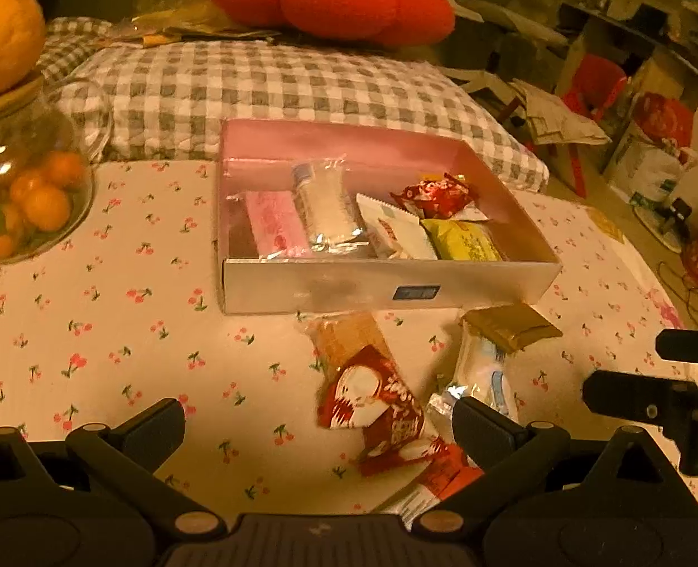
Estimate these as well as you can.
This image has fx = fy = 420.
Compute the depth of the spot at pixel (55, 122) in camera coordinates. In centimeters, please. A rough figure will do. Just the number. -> 25
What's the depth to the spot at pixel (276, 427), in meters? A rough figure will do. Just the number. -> 0.21
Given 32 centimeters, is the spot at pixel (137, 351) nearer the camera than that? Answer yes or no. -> yes
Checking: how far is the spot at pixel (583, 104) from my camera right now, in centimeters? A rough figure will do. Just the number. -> 128
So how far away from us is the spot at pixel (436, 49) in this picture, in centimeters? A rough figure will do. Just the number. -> 188
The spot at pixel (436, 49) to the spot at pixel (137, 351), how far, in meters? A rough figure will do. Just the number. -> 2.16
